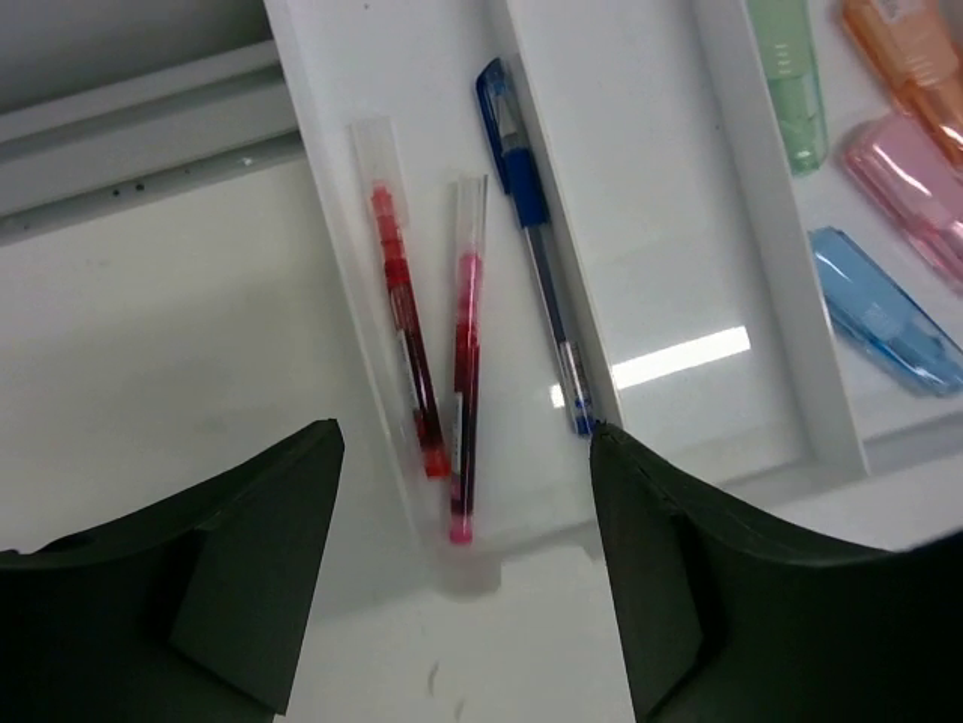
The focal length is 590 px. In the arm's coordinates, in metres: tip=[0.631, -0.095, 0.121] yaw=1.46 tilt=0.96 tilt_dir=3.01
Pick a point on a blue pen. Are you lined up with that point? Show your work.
Blue pen: pixel (492, 86)
Where the gripper would land if it went straight down: (463, 427)
Offset right in the picture ≈ 0.012 m
Offset up in the picture ≈ 0.130 m
Picture right, in the arm's axes = (cos(yaw), sin(yaw)) = (cos(1.46), sin(1.46)) = (0.111, 0.994)
Picture up, in the arm's axes = (-sin(yaw), cos(yaw)) = (-0.994, 0.111)
Move = offset right · picture right + offset up · picture up = 0.012 · (0.111, 0.994) + 0.130 · (-0.994, 0.111) = (-0.128, 0.026) m
New position = tip + move = (0.631, -0.095) + (-0.128, 0.026) = (0.503, -0.069) m
Length of the move = √((-0.128)² + 0.026²) = 0.131 m
Lined up (within 0.02 m)? 0.131 ≥ 0.02, so no
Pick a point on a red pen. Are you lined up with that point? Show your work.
Red pen: pixel (379, 166)
Where the gripper would land if it went straight down: (463, 427)
Offset right in the picture ≈ -0.032 m
Offset up in the picture ≈ 0.101 m
Picture right, in the arm's axes = (cos(yaw), sin(yaw)) = (cos(1.46), sin(1.46)) = (0.111, 0.994)
Picture up, in the arm's axes = (-sin(yaw), cos(yaw)) = (-0.994, 0.111)
Move = offset right · picture right + offset up · picture up = -0.032 · (0.111, 0.994) + 0.101 · (-0.994, 0.111) = (-0.104, -0.021) m
New position = tip + move = (0.631, -0.095) + (-0.104, -0.021) = (0.527, -0.116) m
Length of the move = √((-0.104)² + (-0.021)²) = 0.106 m
Lined up (within 0.02 m)? 0.106 ≥ 0.02, so no
